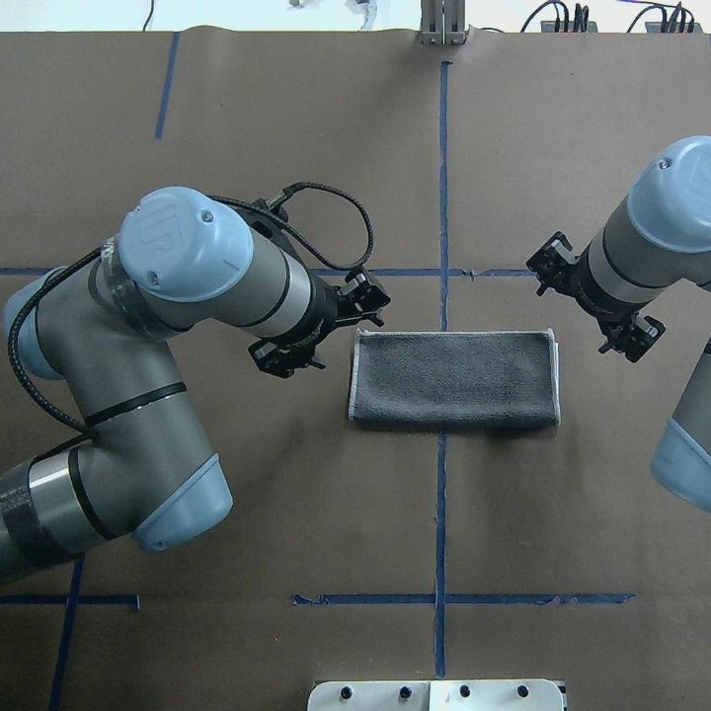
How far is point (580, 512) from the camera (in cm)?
78.9
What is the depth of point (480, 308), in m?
0.882
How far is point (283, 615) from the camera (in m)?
0.752
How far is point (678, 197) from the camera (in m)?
0.442
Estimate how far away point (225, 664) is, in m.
0.732
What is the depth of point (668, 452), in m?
0.503
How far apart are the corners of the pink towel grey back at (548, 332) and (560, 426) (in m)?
0.118
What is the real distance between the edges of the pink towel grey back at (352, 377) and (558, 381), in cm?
25.0
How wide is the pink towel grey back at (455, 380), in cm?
11.9
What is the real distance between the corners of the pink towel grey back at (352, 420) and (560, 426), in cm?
24.8
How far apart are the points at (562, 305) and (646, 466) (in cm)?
22.4
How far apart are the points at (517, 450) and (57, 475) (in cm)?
48.1
